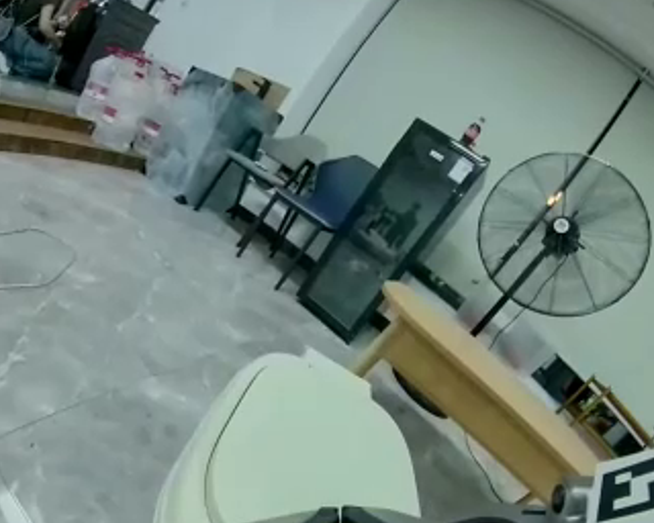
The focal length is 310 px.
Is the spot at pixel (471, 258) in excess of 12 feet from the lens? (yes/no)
No.
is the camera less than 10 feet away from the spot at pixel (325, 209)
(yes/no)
Yes.
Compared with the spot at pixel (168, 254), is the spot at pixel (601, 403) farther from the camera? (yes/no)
Yes.
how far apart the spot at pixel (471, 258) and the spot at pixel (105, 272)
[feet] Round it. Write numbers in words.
Six feet.
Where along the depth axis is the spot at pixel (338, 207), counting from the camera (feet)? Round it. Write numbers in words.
Six feet.
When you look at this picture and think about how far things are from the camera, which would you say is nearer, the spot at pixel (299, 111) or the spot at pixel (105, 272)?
The spot at pixel (105, 272).
